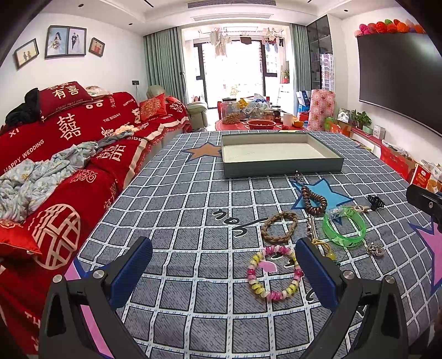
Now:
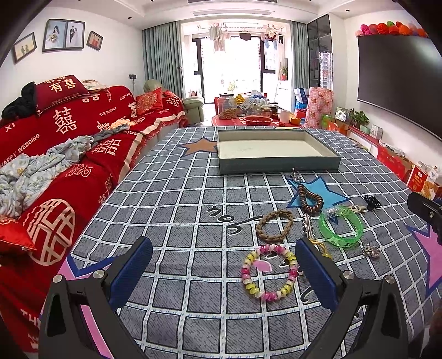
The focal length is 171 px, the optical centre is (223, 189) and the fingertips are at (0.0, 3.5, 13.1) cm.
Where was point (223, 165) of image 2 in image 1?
[228, 168]
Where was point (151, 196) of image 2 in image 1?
[157, 200]
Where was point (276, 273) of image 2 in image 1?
[282, 273]
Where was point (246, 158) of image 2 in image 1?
[250, 162]
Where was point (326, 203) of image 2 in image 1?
[330, 204]
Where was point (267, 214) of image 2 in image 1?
[271, 216]
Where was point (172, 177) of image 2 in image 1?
[177, 182]
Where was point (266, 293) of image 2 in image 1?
[272, 292]
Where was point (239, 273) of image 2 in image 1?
[245, 274]
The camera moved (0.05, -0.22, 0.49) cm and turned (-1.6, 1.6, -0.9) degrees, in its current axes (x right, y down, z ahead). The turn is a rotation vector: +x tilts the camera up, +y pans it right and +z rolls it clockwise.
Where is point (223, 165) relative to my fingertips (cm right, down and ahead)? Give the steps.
Same point in image 1: (228, 168)
Lens distortion: small
Without the rotation = (228, 168) rotated by (1.6, -1.6, 0.9) degrees = (224, 163)
Shift in y = 163 - 165 = -2 px, too small to triangulate
Estimated depth ≈ 33.2 cm
Right of the camera = (x - centre x) * depth / focal length = (223 - 223) * 33.2 / 171 = 0.0 cm
Down from the camera = (y - centre y) * depth / focal length = (165 - 189) * 33.2 / 171 = -4.7 cm
From the fingertips = (right, down, depth) - fingertips = (0.0, -4.7, 33.2) - (0.0, 3.5, 13.1) = (0.0, -8.2, 20.1) cm
Between the fingers? no
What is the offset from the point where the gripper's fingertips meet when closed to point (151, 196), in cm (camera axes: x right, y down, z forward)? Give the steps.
Same point in image 1: (157, 200)
Lens distortion: small
Without the rotation = (157, 200) rotated by (1.6, -1.6, 0.9) degrees = (151, 194)
Shift in y = 194 - 196 = -2 px, too small to triangulate
Estimated depth ≈ 30.0 cm
Right of the camera ≈ -13.4 cm
Down from the camera ≈ 1.4 cm
From the fingertips = (right, down, depth) - fingertips = (-13.4, 1.4, 30.0) - (0.0, 3.5, 13.1) = (-13.4, -2.1, 16.9) cm
Between the fingers? no
